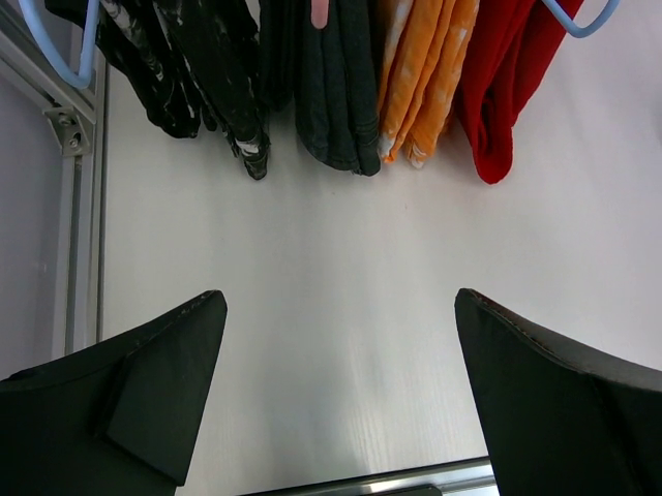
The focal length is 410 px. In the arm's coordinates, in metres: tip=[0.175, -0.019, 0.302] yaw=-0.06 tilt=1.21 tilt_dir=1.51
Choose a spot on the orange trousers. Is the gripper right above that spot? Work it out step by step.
Orange trousers: at (435, 73)
Spot straight below the gripper: (340, 358)
Error right in the picture: about 0.077 m
Error up in the picture: about 0.209 m
Picture right, in the arm's axes = (cos(yaw), sin(yaw)) = (cos(-0.06), sin(-0.06)) = (0.998, -0.060)
Picture up, in the arm's axes = (-sin(yaw), cos(yaw)) = (0.060, 0.998)
Move = error right * picture right + error up * picture up = 0.077 * (0.998, -0.060) + 0.209 * (0.060, 0.998) = (0.089, 0.204) m
Target = tip + move = (0.175, -0.019) + (0.089, 0.204) = (0.264, 0.185) m
Length of the move = sqrt(0.089^2 + 0.204^2) = 0.223 m
Lined up (within 0.02 m)? 0.223 >= 0.02, so no
